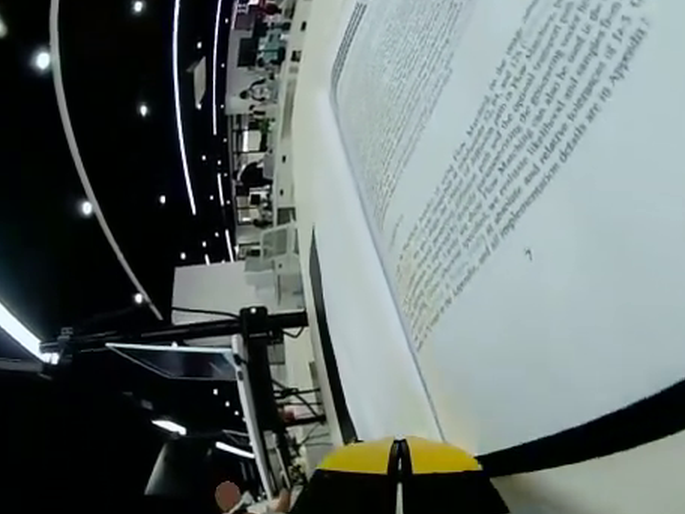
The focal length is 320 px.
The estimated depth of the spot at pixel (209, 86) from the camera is 207.8 in.
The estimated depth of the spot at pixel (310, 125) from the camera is 18.2 in.
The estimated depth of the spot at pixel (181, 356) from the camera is 19.3 in.
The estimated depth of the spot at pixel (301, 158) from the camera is 23.7 in.
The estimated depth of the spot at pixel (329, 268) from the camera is 11.7 in.
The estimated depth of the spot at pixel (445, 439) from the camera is 3.8 in.
